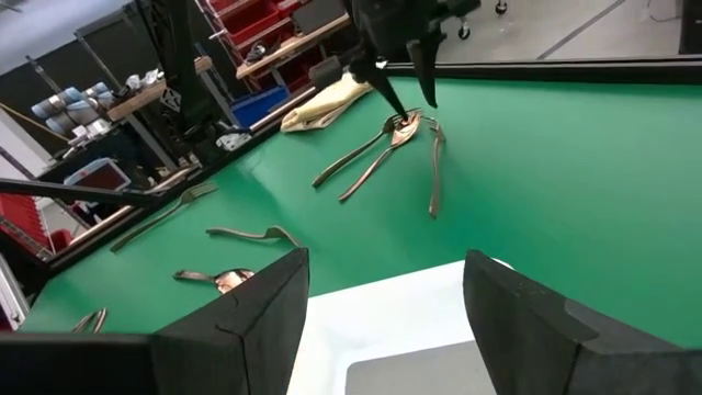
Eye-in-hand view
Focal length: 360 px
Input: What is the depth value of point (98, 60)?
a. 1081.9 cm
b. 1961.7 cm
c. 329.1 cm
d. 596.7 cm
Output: c
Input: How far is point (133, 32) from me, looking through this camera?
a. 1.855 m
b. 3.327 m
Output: b
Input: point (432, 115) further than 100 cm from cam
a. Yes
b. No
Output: b
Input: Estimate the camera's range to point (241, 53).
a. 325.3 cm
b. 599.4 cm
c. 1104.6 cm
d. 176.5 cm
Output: a
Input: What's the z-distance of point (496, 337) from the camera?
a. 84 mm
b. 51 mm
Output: a
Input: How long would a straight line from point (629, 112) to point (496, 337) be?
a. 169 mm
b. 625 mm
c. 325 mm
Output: c
